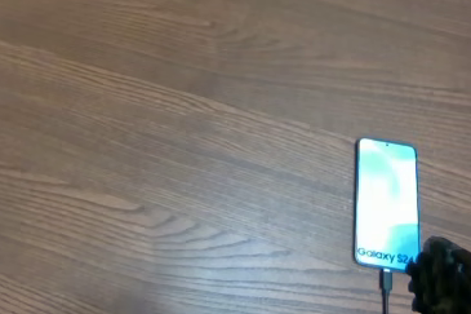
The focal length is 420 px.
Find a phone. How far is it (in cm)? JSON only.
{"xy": [387, 221], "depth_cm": 50.4}
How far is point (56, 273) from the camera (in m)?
0.474
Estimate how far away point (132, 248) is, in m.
0.487
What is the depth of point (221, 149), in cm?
53.9
